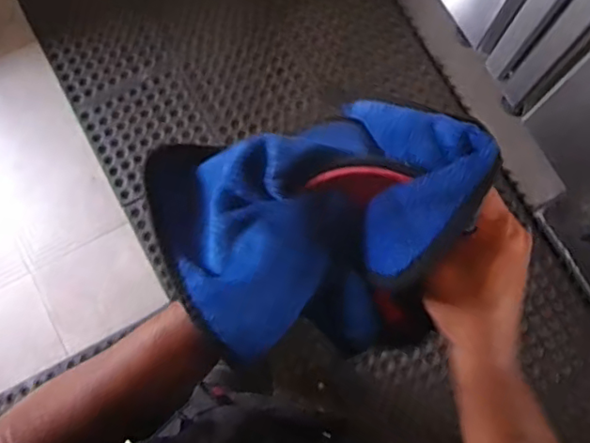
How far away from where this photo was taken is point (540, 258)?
153.2 centimetres

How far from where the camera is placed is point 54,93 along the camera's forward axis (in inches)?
64.42

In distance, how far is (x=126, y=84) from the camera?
1651 mm

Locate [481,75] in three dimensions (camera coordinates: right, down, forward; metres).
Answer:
(0.503, -0.394, 1.601)

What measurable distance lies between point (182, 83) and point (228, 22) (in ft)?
0.713

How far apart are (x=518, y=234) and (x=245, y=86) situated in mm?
1343

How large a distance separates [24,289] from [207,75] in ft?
2.507

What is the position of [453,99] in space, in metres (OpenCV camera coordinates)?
(0.444, -0.344, 1.665)

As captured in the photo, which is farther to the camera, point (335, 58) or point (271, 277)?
point (335, 58)

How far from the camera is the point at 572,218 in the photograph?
5.052ft

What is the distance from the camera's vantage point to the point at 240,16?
5.505 feet

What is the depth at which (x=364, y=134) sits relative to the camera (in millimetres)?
432

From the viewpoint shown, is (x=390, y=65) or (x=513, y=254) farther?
(x=390, y=65)

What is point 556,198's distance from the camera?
1.549 meters

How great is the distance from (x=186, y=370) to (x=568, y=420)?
55.23 inches

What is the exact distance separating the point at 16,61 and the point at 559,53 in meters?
1.418

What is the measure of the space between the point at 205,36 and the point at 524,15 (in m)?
0.840

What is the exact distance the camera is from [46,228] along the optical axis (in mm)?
1614

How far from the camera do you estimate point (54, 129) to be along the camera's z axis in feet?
5.350

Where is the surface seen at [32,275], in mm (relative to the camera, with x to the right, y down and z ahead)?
(-705, 145, 1595)

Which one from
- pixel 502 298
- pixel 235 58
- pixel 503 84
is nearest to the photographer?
pixel 502 298

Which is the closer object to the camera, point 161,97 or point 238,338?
point 238,338

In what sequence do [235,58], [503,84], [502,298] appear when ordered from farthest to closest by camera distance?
[235,58]
[503,84]
[502,298]
